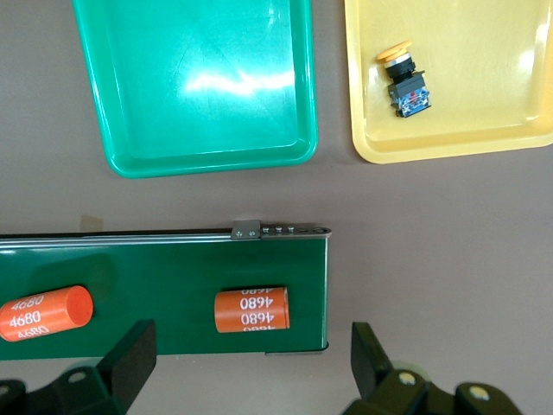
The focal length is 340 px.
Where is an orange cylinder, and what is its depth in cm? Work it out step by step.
Pixel: (60, 310)
Edges: (41, 294), (49, 333)
Size in the image = sqrt((49 - 41)^2 + (333 - 294)^2) = 40 px
Physical size ≈ 4.5 cm
Depth = focal length * physical size / size in the image = 340 * 4.5 / 40 = 38.2 cm
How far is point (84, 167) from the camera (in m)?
0.421
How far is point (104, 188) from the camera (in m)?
0.429
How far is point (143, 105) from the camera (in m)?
0.404
